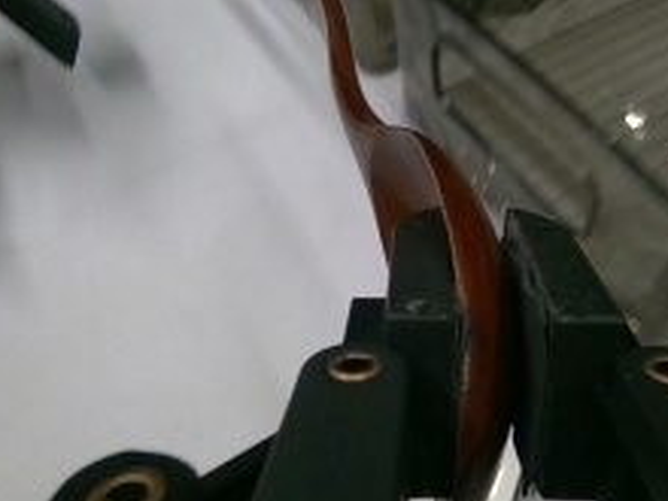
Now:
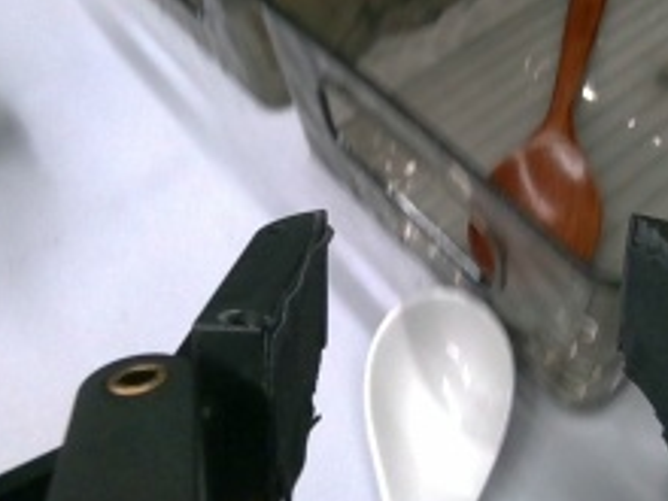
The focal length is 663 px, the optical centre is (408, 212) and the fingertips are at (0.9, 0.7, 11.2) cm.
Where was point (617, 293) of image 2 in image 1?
out of view
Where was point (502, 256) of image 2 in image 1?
[594, 204]
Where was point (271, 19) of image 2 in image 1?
out of view
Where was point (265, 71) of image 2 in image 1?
[371, 37]
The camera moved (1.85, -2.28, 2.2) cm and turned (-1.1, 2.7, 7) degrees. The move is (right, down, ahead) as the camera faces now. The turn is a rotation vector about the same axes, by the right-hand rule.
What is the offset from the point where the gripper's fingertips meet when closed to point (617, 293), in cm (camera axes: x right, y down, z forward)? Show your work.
Match in image 1: out of view, so can't triangulate
Depth by eye ≈ 13.5 cm
Right of the camera = (x - centre x) × depth / focal length = (617 - 408) × 13.5 / 663 = 4.3 cm
Down from the camera = (y - centre y) × depth / focal length = (293 - 212) × 13.5 / 663 = 1.6 cm
From the fingertips = (right, down, depth) - fingertips = (4.3, 1.6, 13.5) - (0.9, 0.7, 11.2) = (3.4, 0.9, 2.3) cm
Would closing now pinch that exact spot? no
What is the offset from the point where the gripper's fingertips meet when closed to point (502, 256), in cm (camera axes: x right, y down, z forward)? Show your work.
Match in image 1: (594, 204)
Lens distortion: small
With the camera's turn undone = (594, 204) rotated by (1.1, -2.7, -7) degrees = (558, 171)
Shift in y = 171 - 256 = -85 px
Pixels from centre = 171 - 212 = -41 px
Depth = (focal length × move down - pixels from centre × move ahead) / shift = (663 × (-2.28) - (-41) × 2.2) / (-85) = (-1511.64 - (-90.2)) / (-85) = -1421.44 / (-85) = 16.7 cm
Right of the camera = (x - centre x) × depth / focal length = (502 - 408) × 16.7 / 663 = 2.4 cm
Down from the camera = (y - centre y) × depth / focal length = (256 - 212) × 16.7 / 663 = 1.1 cm
From the fingertips = (right, down, depth) - fingertips = (2.4, 1.1, 16.7) - (0.9, 0.7, 11.2) = (1.5, 0.4, 5.5) cm
Would closing now pinch that exact spot? no
